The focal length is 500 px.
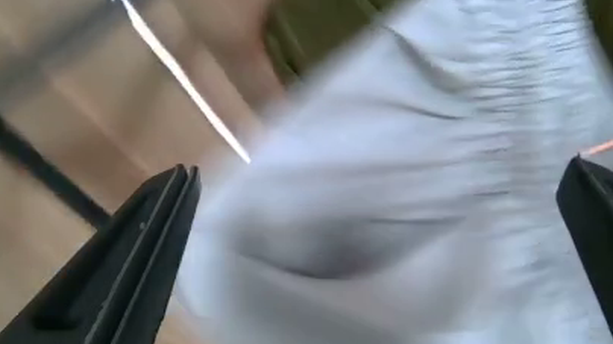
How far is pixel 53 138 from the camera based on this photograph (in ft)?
1.903

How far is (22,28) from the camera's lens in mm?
502

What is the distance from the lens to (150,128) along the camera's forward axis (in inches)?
23.27

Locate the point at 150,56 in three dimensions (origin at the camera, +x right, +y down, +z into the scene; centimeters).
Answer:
(-16.3, -12.2, 54.7)

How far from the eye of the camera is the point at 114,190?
637 millimetres

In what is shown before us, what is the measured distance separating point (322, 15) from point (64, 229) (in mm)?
397

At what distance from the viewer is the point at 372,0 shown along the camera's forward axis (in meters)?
0.456

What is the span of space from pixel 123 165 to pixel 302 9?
29.1 centimetres

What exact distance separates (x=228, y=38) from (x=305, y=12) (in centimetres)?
14.5

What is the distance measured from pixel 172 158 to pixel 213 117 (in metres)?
0.071

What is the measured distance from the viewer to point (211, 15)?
0.583 m

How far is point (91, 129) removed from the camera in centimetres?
57.8

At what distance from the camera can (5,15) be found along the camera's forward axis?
49.3cm

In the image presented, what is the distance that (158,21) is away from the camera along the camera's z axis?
1.816 feet

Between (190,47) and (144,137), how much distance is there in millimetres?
116

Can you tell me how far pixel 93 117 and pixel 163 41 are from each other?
0.374 feet

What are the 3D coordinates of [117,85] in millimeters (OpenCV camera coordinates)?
(-201, -92, 553)

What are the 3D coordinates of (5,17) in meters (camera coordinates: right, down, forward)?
(-0.282, -0.145, 0.494)
